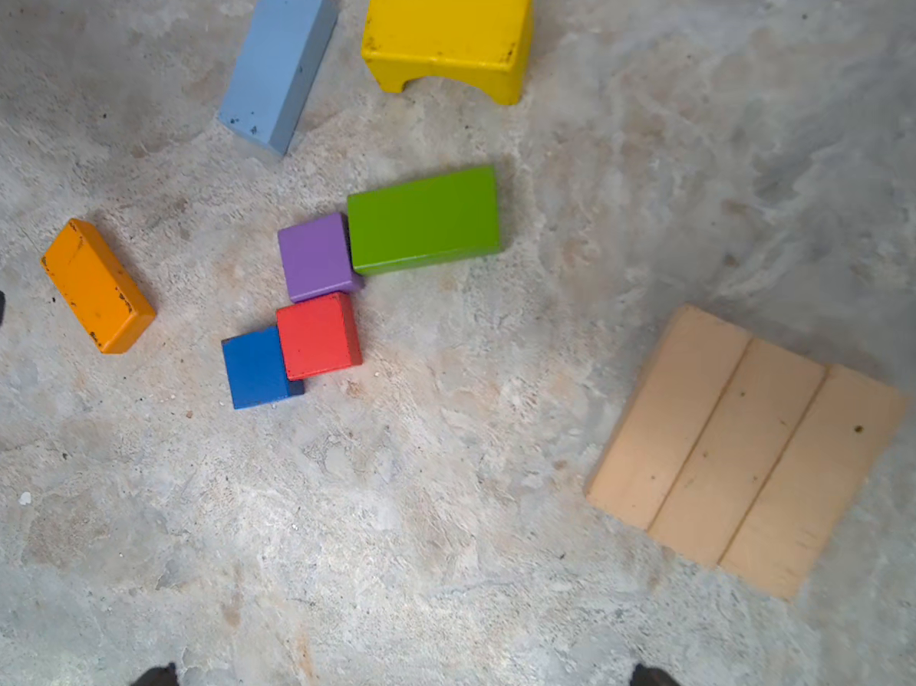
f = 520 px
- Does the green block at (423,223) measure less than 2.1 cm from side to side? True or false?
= False.
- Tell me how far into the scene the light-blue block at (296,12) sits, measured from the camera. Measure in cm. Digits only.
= 21
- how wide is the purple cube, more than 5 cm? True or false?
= False.
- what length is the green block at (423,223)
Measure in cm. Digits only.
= 6
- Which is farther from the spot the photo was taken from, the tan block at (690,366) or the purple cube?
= purple cube
